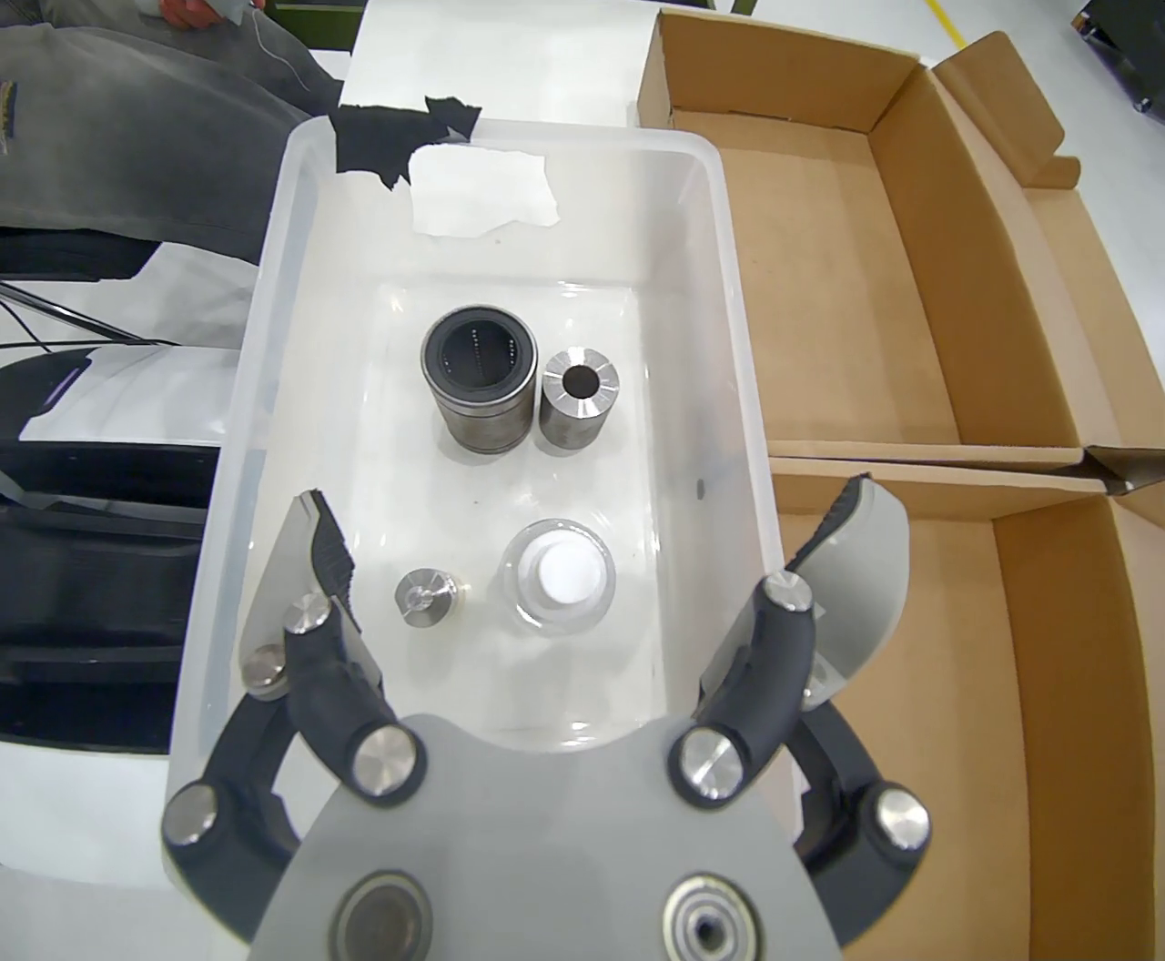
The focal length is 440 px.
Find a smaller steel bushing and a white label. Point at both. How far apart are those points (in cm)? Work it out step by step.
Smaller steel bushing: at (580, 398), depth ~ 22.4 cm
White label: at (478, 191), depth ~ 22.3 cm
Gap in the image plane ~ 12.0 cm
Depth gap = 22.4 - 22.3 = 0.1 cm
Distance = sqrt(gap in the image plane**2 + depth gap**2) = sqrt(12.0**2 + 0.1**2) = 12.0 cm
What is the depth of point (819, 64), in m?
0.303
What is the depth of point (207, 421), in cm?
46.9
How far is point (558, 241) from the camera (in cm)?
25.5
